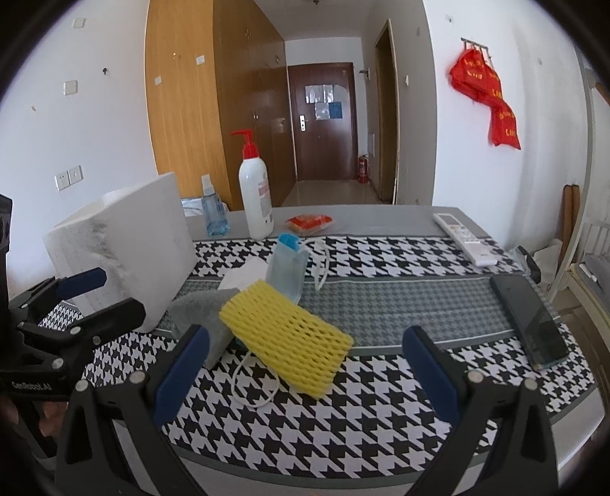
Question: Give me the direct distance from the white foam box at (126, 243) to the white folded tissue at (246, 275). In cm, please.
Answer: 16.3cm

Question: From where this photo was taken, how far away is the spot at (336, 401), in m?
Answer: 0.166m

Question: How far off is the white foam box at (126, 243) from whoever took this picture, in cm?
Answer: 19.9cm

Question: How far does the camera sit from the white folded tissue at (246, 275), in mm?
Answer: 307mm

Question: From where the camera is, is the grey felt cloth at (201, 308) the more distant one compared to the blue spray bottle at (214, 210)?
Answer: no

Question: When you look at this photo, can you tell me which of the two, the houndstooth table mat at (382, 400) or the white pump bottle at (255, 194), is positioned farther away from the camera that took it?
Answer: the white pump bottle

